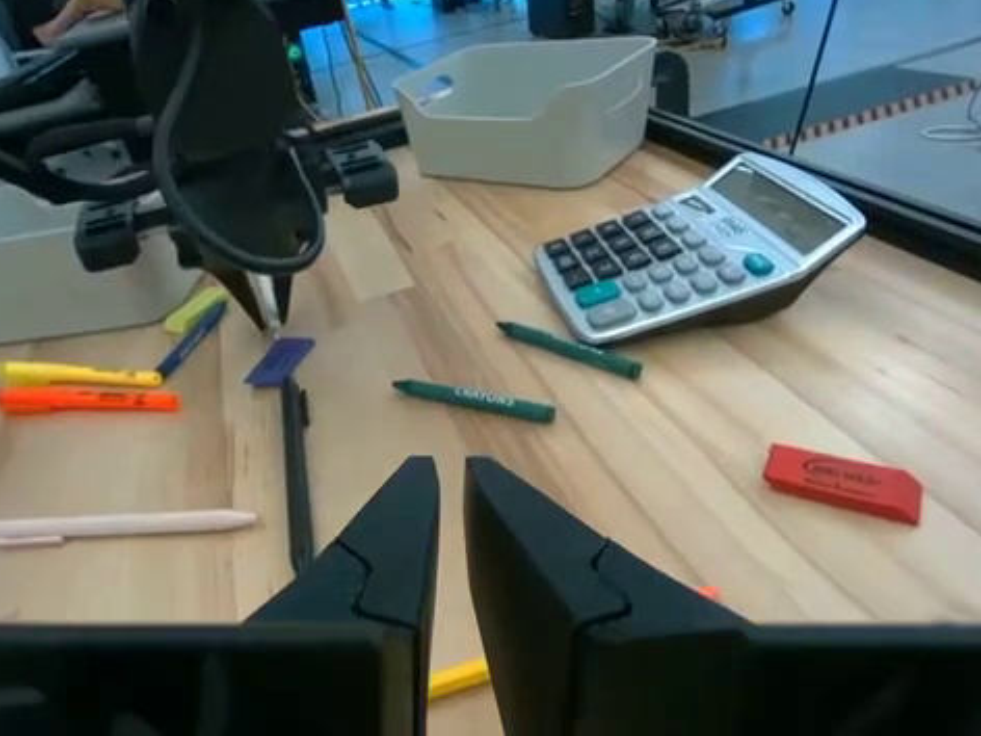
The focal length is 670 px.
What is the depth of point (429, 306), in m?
0.426
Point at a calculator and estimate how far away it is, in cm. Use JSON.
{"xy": [705, 258], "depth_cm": 36.0}
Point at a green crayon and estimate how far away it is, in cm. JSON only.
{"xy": [462, 396], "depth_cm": 33.5}
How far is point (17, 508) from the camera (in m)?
0.341
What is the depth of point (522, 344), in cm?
37.2
